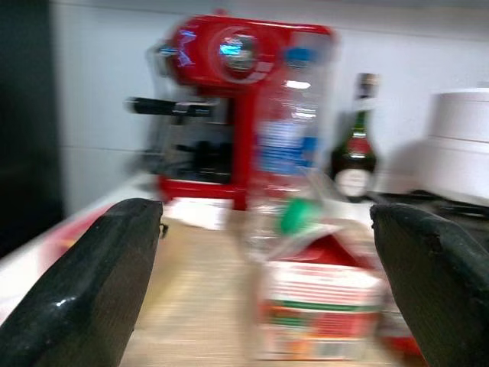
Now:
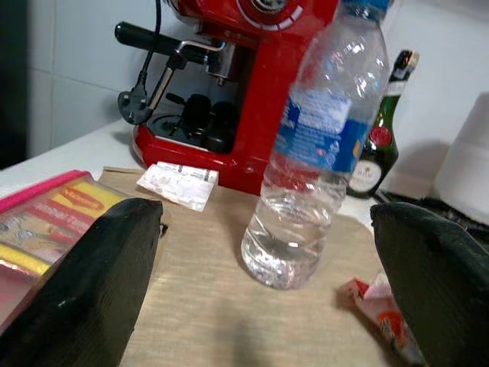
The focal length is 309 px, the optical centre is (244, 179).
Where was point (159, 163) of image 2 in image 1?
[177, 200]
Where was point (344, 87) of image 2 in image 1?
[296, 115]
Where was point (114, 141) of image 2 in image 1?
[137, 190]
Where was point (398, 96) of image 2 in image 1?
[370, 110]
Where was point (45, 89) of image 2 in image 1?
[75, 161]
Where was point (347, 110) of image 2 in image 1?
[304, 130]
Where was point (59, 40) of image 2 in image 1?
[83, 119]
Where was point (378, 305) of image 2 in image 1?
hidden
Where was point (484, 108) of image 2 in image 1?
[440, 107]
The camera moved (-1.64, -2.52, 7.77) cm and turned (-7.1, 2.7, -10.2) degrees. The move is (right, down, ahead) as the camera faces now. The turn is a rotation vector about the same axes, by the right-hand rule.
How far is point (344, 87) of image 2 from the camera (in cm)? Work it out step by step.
Match in image 1: (296, 115)
Lens distortion: small
With the camera's turn undone = (296, 115) rotated by (7.1, -2.7, 10.2) degrees = (297, 84)
Disparity in x = 297 - 344 = -47 px
Pixels from centre = 297 - 244 = 53 px
Depth = (focal length * move right - pixels from centre * move ahead) / disparity = (309 * (-1.64) - 53 * 7.77) / (-47) = (-506.76 - 411.81) / (-47) = -918.57 / (-47) = 19.5 cm
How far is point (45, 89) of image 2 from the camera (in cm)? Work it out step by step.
Match in image 1: (75, 161)
Lens distortion: small
With the camera's turn undone = (75, 161) rotated by (7.1, -2.7, 10.2) degrees = (61, 89)
Disparity in x = 61 - 45 = 16 px
Pixels from centre = 61 - 244 = -183 px
Depth = (focal length * move right - pixels from centre * move ahead) / disparity = (309 * (-1.64) - (-183) * 7.77) / 16 = (-506.76 - (-1421.91)) / 16 = 915.15 / 16 = 57.2 cm
